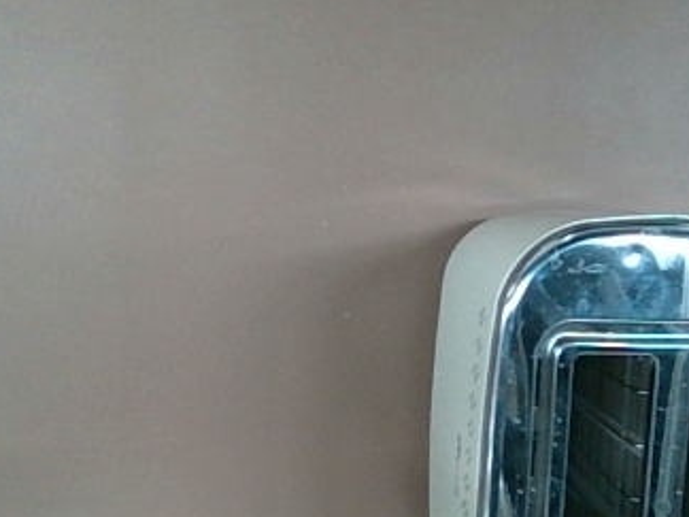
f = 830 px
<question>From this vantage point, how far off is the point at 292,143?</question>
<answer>515 mm</answer>
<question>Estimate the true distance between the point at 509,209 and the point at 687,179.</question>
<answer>113 mm</answer>
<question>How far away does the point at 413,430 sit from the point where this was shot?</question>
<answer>529 mm</answer>
